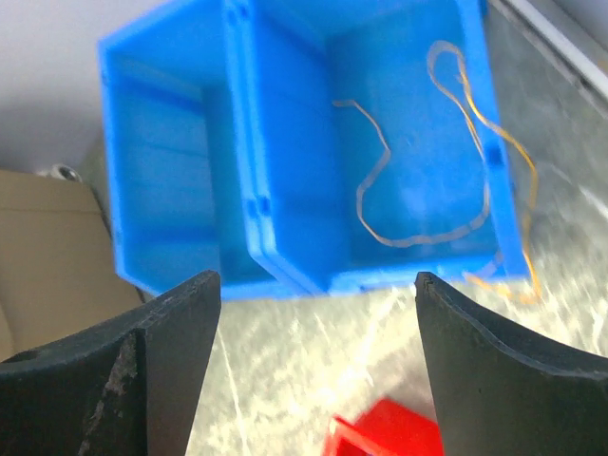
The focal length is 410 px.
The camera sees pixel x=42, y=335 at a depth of 38.1 cm.
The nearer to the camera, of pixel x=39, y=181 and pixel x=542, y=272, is pixel x=542, y=272.
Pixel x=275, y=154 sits 28.1 cm from the camera.
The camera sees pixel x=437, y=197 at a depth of 31.8 cm.
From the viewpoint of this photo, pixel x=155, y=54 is 37.5 cm away.
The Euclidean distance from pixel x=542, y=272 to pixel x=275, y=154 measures 20.7 cm.
